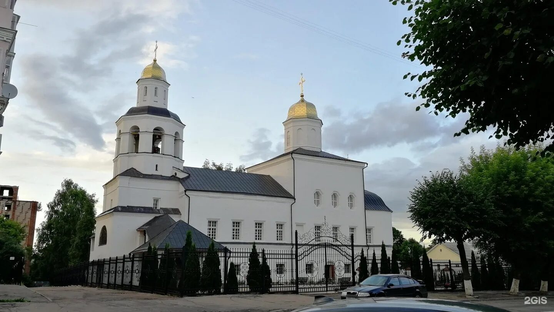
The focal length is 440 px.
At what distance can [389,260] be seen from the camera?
81.5ft

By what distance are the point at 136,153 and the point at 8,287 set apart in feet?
47.4

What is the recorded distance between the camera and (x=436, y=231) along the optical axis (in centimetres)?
2075

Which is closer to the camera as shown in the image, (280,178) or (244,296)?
(244,296)

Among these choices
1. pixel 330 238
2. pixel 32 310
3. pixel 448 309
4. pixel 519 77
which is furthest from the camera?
pixel 330 238

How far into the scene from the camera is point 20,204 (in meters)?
65.9

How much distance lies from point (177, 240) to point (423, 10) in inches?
766

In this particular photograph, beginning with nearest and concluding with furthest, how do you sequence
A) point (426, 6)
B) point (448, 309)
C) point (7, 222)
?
point (448, 309), point (426, 6), point (7, 222)

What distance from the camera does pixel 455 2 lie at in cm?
881

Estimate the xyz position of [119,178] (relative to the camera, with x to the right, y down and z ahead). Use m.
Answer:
(-11.59, 1.65, 32.09)

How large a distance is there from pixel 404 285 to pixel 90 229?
43.6 m

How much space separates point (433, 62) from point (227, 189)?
85.8 ft

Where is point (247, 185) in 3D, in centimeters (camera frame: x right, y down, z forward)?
(-248, 242, 3638)

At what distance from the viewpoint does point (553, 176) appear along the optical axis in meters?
22.0

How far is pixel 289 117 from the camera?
43.1 metres

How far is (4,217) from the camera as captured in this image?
55.9m

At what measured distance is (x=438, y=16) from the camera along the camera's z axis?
9594mm

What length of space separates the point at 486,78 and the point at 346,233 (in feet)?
102

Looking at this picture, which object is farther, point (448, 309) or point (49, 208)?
point (49, 208)

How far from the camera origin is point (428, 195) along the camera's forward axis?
69.9ft

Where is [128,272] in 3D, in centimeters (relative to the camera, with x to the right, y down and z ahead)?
(-748, 589, 2206)

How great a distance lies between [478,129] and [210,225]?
84.2ft

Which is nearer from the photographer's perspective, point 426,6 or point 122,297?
point 426,6
